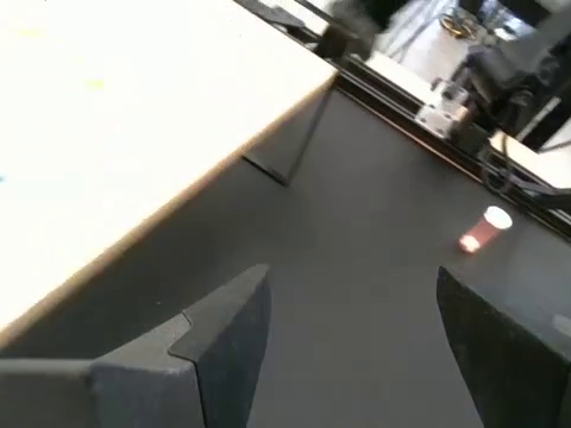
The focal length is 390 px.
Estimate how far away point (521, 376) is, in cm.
6.8
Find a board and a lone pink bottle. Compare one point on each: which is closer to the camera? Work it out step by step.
Board: at (76, 142), depth ≈ 19.1 cm
Lone pink bottle: at (482, 232), depth ≈ 44.8 cm
Depths: 19.1 < 44.8
Answer: board
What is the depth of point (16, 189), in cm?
16.5
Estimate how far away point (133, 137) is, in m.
0.206
